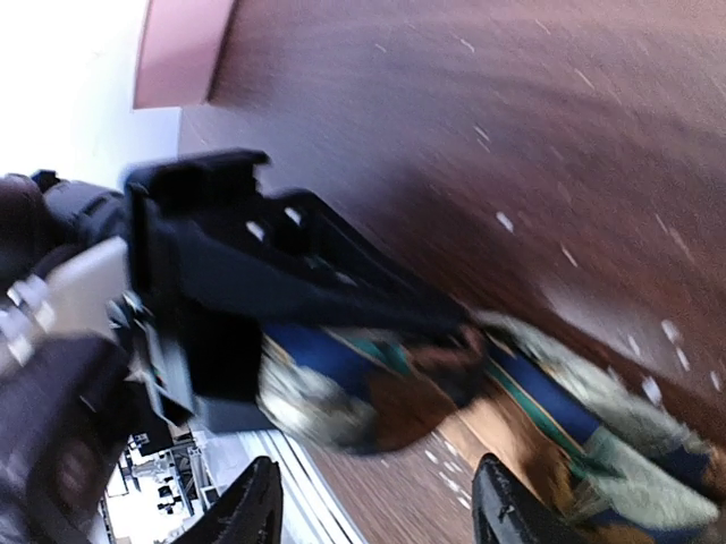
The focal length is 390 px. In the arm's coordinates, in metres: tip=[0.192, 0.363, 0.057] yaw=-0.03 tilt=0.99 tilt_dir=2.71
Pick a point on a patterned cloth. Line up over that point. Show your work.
Patterned cloth: at (614, 465)
Spot straight below the gripper: (480, 426)
Offset right in the image ≈ 0.049 m
Offset up in the image ≈ 0.007 m (as if seen from straight overhead; perspective puts the point's pixel below the landing spot)
Image right, in the arm's axes = (cos(yaw), sin(yaw)) = (cos(-0.03), sin(-0.03)) = (1.000, -0.030)
Image up, in the arm's axes = (-sin(yaw), cos(yaw)) = (0.030, 1.000)
Move = offset right * image right + offset up * image up = 0.049 * (1.000, -0.030) + 0.007 * (0.030, 1.000) = (0.049, 0.006) m
Goal = tip + move = (0.192, 0.363) + (0.049, 0.006) = (0.241, 0.369) m
Length of the move = sqrt(0.049^2 + 0.006^2) = 0.049 m
Lined up before moving (within 0.02 m)? 0.049 >= 0.02, so no
